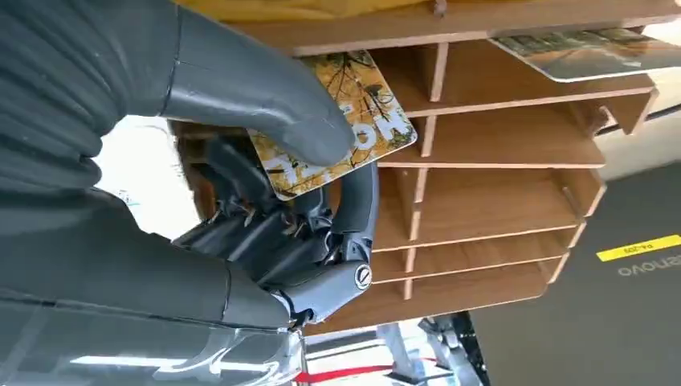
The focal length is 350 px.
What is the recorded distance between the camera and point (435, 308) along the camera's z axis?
0.783ft

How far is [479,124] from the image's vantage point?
166 mm

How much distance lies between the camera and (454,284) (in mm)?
242

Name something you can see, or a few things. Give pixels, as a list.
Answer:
- yellow patterned card (354, 121)
- wooden slotted organizer (482, 202)
